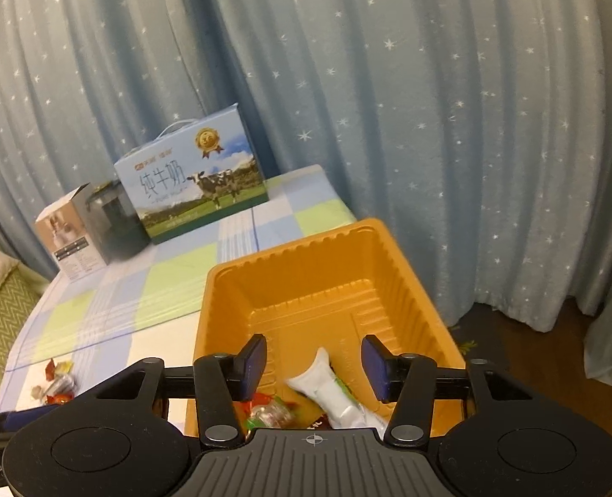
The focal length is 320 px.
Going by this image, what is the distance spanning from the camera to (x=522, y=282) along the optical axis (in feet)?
3.048

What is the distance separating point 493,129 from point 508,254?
0.442 m

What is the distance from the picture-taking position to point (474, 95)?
0.669m

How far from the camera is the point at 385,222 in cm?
88.6

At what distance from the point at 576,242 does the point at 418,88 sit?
0.659 m

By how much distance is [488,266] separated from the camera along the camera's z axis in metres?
1.001

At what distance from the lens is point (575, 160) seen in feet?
1.972

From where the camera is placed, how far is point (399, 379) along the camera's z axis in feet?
0.308

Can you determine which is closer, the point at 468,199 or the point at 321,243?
the point at 321,243

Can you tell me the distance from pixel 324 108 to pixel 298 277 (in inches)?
19.99

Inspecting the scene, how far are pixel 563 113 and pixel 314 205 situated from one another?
0.703 meters

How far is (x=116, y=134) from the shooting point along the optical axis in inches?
30.95

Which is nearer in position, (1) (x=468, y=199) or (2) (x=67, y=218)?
(2) (x=67, y=218)

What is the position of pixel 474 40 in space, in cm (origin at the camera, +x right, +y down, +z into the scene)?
(40.7, -52.2, 57.6)

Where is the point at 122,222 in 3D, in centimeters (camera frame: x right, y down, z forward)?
(-40.5, -6.3, 61.9)

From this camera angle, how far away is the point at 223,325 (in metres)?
0.326

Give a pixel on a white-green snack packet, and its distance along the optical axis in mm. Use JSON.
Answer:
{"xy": [336, 390], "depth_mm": 246}

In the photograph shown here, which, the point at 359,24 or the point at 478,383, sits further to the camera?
the point at 359,24
